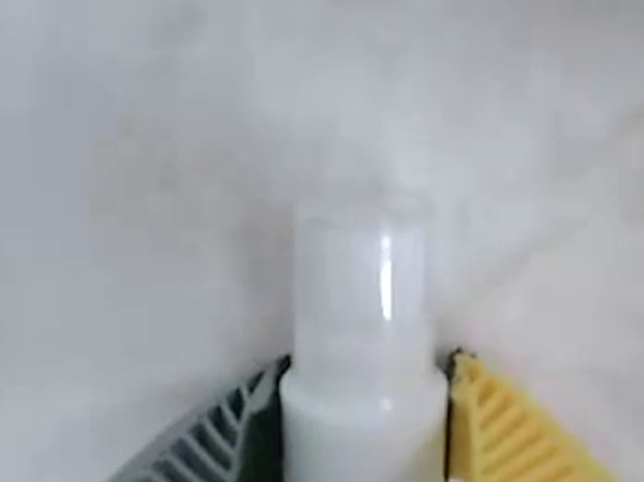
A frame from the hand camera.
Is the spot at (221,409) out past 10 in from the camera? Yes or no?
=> No.
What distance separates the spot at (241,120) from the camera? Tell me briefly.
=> 4.6 in, roughly.
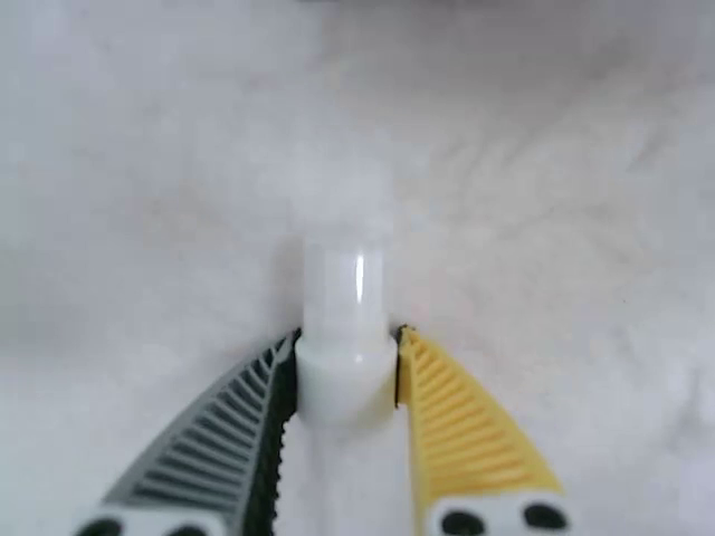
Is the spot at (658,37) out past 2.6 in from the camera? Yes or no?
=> Yes.
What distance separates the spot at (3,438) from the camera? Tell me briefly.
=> 5.1 in, roughly.
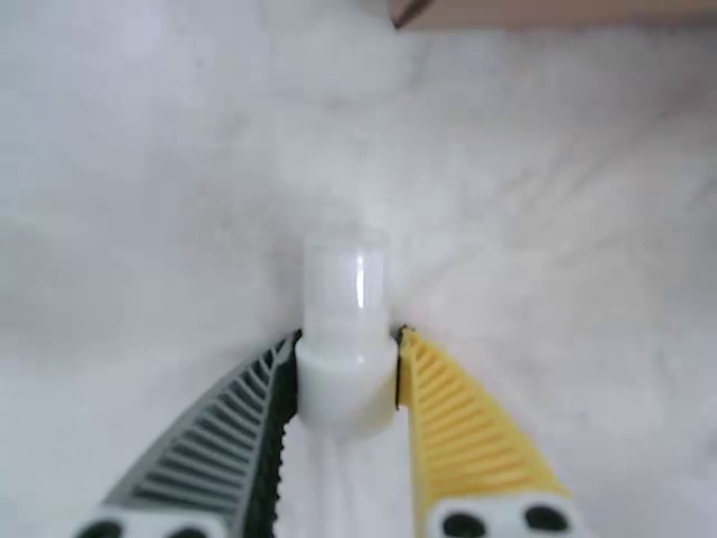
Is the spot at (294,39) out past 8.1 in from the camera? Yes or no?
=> No.
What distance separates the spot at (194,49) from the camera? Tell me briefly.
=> 4.3 in, roughly.
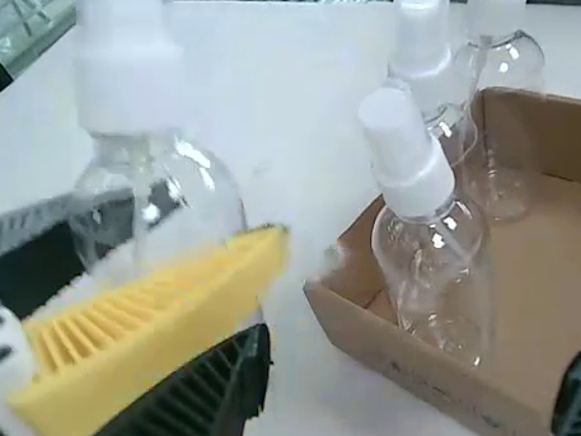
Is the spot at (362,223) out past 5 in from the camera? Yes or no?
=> Yes.
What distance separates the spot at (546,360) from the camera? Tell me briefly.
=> 9.6 in, roughly.
